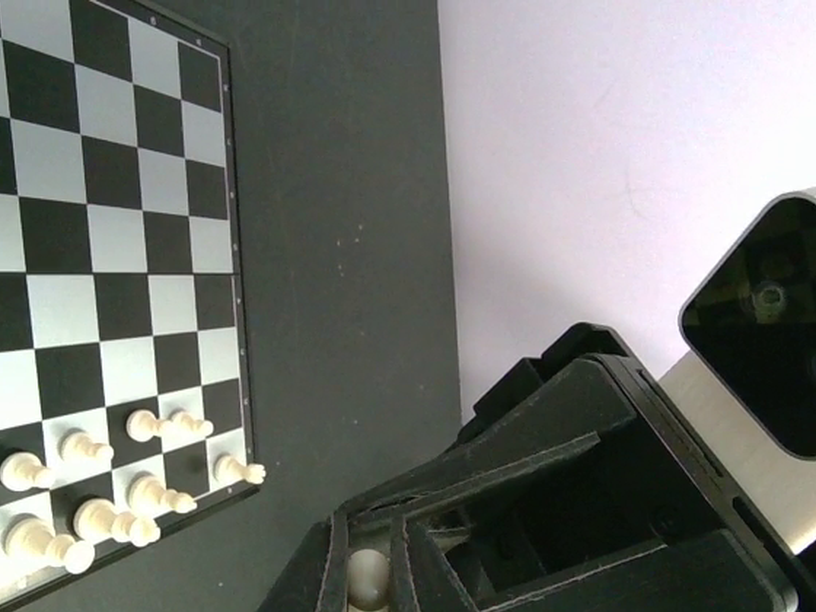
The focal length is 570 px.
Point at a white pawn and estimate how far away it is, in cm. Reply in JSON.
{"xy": [22, 472], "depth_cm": 23.1}
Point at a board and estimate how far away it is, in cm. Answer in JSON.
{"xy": [70, 265], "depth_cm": 25.8}
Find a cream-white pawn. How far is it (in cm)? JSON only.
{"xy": [32, 542], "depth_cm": 23.3}
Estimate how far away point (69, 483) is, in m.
0.258
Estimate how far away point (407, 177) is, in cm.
59.4
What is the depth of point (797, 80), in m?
0.554
